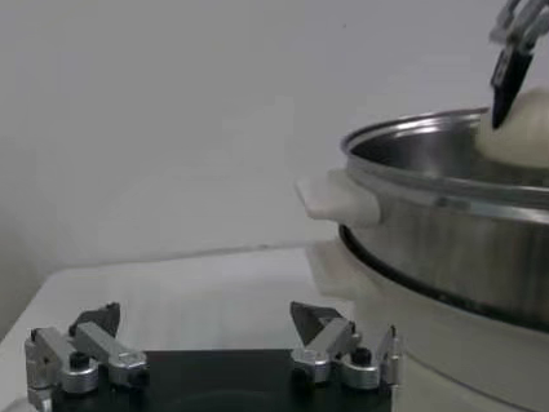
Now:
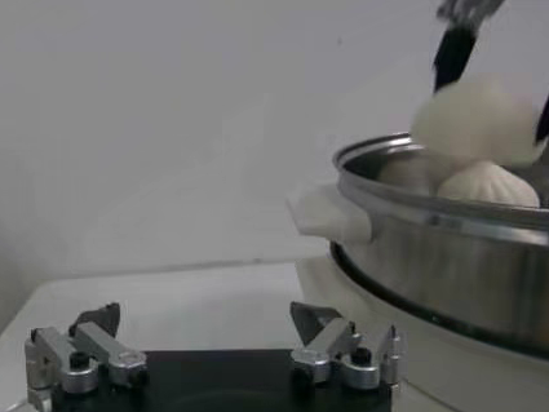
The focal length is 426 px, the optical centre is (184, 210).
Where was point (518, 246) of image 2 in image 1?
[524, 225]
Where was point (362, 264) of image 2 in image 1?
[371, 246]
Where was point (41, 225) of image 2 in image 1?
[51, 215]
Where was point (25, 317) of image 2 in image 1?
[35, 307]
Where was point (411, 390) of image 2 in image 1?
[418, 367]
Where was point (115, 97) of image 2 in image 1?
[121, 87]
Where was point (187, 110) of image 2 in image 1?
[194, 98]
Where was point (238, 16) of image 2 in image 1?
[243, 2]
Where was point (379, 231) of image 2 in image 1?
[387, 214]
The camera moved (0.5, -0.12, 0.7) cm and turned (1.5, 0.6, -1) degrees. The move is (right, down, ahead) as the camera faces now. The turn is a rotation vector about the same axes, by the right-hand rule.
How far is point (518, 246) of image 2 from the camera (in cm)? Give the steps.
Same point in image 1: (524, 225)
Lens distortion: small
Corrected for the turn = (524, 225) rotated by (-1.5, -0.6, 1) degrees = (517, 242)
Disparity in y = 242 - 246 = -4 px, too small to triangulate
Depth by eye: about 19.1 cm
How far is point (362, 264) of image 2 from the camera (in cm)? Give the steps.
Same point in image 1: (371, 246)
Lens distortion: small
Corrected for the turn = (371, 246) rotated by (-1.5, -0.6, 1) degrees = (365, 260)
Disparity in y = 260 - 264 = -4 px, too small to triangulate
Depth by eye: about 28.3 cm
